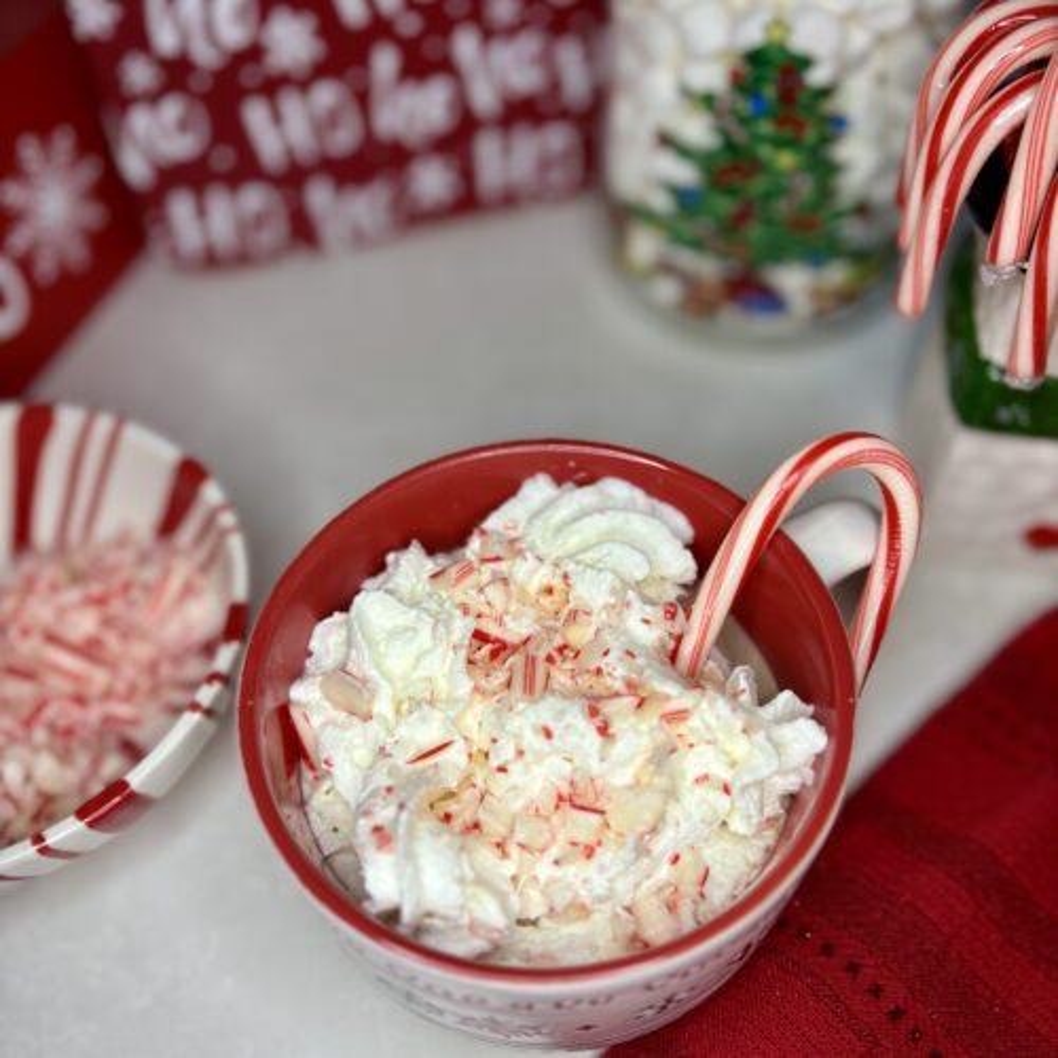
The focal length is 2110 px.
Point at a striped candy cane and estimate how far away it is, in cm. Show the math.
Pixel: (777, 511)
Edge pixels: (678, 652), (913, 470)
Span in the image = √((913 - 678)² + (652 - 470)²) = 297 px
Physical span ≈ 5.1 cm
Depth = focal length · physical span / span in the image = 2110 · 5.1 / 297 = 36.2 cm
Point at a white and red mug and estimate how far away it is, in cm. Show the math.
Pixel: (760, 608)
Edge pixels: (335, 925), (894, 455)
Span in the image = √((894 - 335)² + (925 - 455)²) = 730 px
Physical span ≈ 12.6 cm
Depth = focal length · physical span / span in the image = 2110 · 12.6 / 730 = 36.4 cm
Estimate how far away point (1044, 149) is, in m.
0.361
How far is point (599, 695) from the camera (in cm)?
36.4
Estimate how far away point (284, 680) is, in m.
0.377
